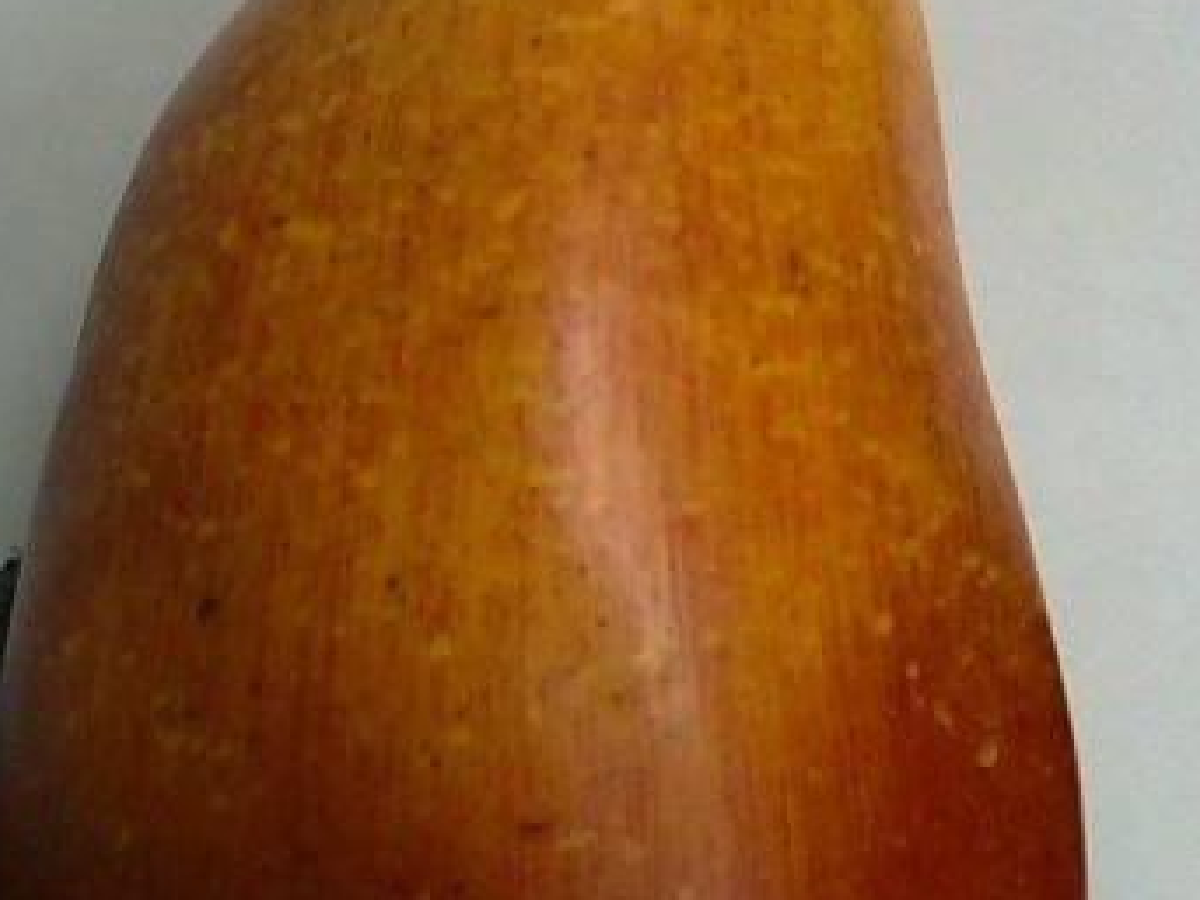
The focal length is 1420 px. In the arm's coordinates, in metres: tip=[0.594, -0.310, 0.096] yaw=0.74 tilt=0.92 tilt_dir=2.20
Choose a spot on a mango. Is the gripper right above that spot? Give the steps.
Mango: pixel (554, 548)
Going straight down, the gripper lands at: (639, 613)
Error right in the image ≈ -0.012 m
Error up in the image ≈ -0.003 m
Image right, in the arm's axes = (cos(yaw), sin(yaw)) = (cos(0.74), sin(0.74)) = (0.738, 0.674)
Image up, in the arm's axes = (-sin(yaw), cos(yaw)) = (-0.674, 0.738)
Move = error right * image right + error up * image up = -0.012 * (0.738, 0.674) + (-0.003) * (-0.674, 0.738) = (-0.007, -0.010) m
Goal = tip + move = (0.594, -0.310) + (-0.007, -0.010) = (0.587, -0.320) m
Distance to move = sqrt((-0.007)^2 + (-0.010)^2) = 0.012 m
Lined up (within 0.02 m)? 0.012 < 0.02, so yes
